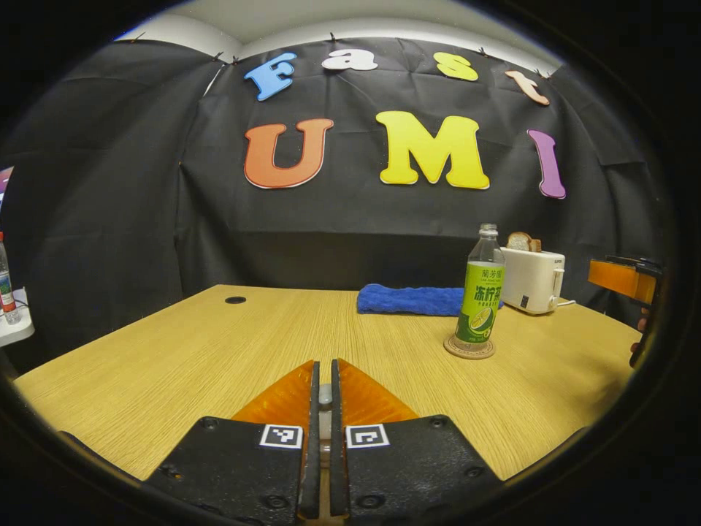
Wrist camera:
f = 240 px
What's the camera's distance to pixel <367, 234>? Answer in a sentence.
Measured from the camera, pixel <367, 234> is 0.64 metres away.

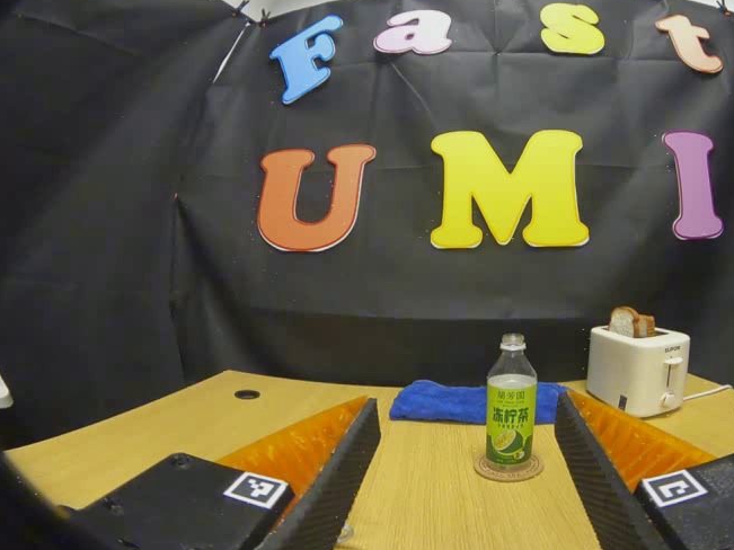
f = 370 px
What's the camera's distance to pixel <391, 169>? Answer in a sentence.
Measured from the camera, pixel <391, 169> is 0.80 metres away.

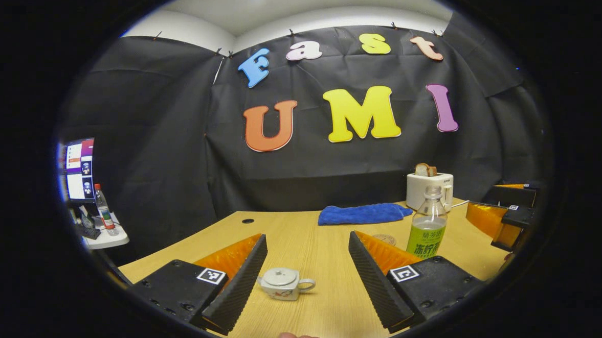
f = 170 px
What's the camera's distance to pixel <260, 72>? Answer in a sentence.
Measured from the camera, pixel <260, 72> is 0.83 metres away.

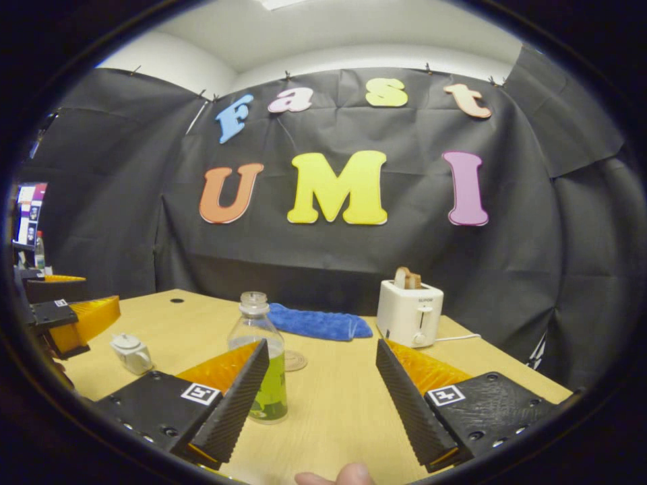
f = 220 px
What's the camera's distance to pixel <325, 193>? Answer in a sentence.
Measured from the camera, pixel <325, 193> is 0.77 metres away.

